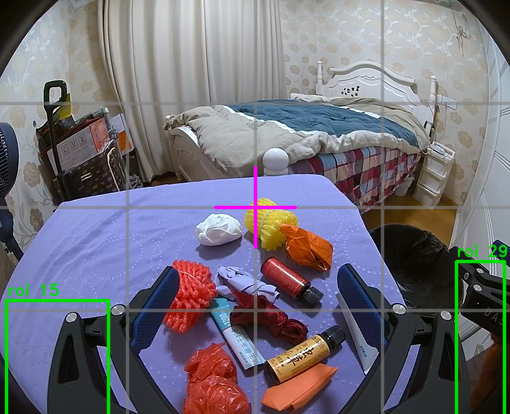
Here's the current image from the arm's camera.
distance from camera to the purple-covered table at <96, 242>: 26.1 centimetres
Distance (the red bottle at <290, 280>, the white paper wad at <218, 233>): 10.4 centimetres
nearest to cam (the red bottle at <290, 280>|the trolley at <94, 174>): The red bottle
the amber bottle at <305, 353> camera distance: 12.2 centimetres
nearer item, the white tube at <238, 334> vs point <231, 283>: The white tube at <238, 334>
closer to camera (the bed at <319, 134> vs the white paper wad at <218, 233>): The white paper wad
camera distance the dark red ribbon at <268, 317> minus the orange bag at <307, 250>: -4.4 centimetres
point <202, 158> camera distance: 69.9 centimetres
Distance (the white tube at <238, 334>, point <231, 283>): 5.5 centimetres
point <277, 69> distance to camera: 195.5 centimetres
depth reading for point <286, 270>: 19.4 centimetres
